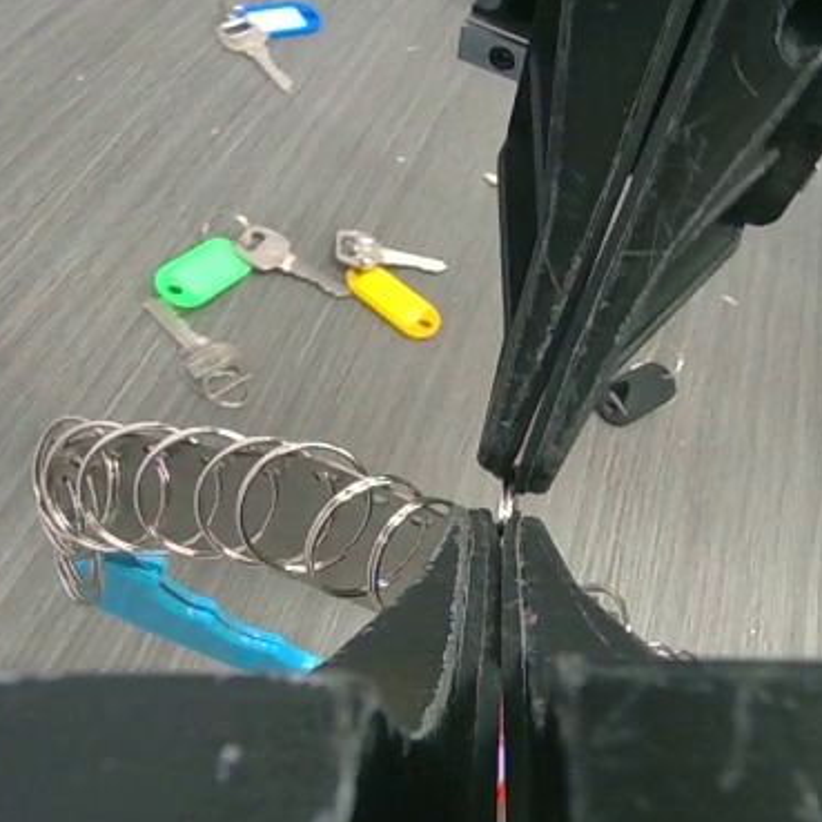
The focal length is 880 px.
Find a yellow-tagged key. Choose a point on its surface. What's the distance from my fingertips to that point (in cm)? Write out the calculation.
Where the fingertips would meet: pixel (496, 531), depth: about 14.9 cm
Yellow-tagged key: pixel (377, 286), depth: about 39.7 cm
Ahead = object depth - fingertip depth = 39.7 - 14.9 = 24.8 cm
Right of the fingertips: about -6.0 cm
Down from the fingertips: about -8.0 cm
Total distance = sqrt(ahead^2 + right^2 + down^2) = sqrt(24.8^2 + (-6.0)^2 + (-8.0)^2) = 26.7 cm
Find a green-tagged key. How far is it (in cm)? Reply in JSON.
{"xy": [210, 268], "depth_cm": 36.6}
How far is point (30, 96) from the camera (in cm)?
38.6
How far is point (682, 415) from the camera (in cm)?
42.7
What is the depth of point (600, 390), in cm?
14.5
